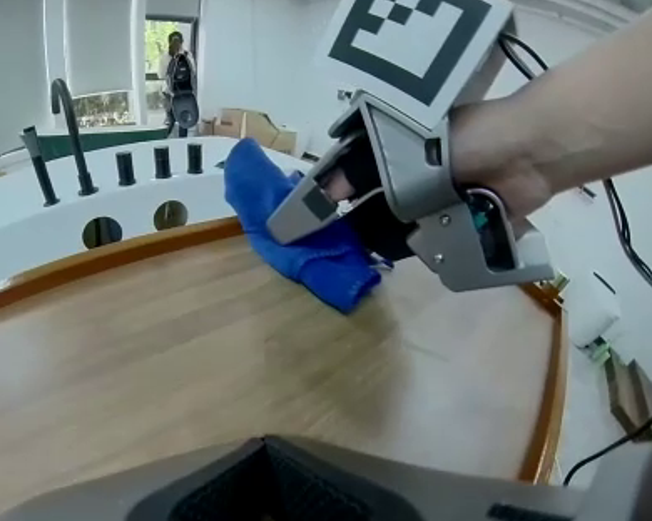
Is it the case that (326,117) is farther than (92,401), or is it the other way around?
(326,117)

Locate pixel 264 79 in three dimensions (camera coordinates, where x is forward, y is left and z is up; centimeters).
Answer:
(344.9, 75.5, 274.4)

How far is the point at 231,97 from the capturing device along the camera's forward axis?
3239 mm

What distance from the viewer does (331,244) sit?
0.609 feet

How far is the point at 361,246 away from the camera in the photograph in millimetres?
196

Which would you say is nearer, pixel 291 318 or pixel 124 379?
pixel 124 379

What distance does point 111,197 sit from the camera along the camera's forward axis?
0.49m

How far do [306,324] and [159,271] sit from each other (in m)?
0.11

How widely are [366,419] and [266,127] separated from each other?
311.8cm

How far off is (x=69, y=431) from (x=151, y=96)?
154.88 inches

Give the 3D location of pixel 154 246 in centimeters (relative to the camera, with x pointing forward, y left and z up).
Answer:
(16.2, 12.5, 1.5)

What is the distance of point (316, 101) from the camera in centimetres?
361.3

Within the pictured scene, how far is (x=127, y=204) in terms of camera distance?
53.7 cm

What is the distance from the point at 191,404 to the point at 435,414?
13.8 cm

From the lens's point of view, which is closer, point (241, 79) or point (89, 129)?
point (89, 129)

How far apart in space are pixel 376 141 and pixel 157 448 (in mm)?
175

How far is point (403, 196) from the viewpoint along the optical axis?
0.375ft

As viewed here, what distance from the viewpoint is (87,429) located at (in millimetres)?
63

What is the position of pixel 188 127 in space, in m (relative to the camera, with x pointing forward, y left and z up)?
(2.726, 1.574, 1.715)

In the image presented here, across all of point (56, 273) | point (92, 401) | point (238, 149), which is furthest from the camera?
point (238, 149)

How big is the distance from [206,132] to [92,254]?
3487 millimetres

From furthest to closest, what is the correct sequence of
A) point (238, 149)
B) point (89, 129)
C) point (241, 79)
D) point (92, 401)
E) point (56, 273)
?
point (241, 79) > point (89, 129) > point (238, 149) > point (56, 273) > point (92, 401)

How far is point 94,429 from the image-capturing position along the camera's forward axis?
6.5 centimetres
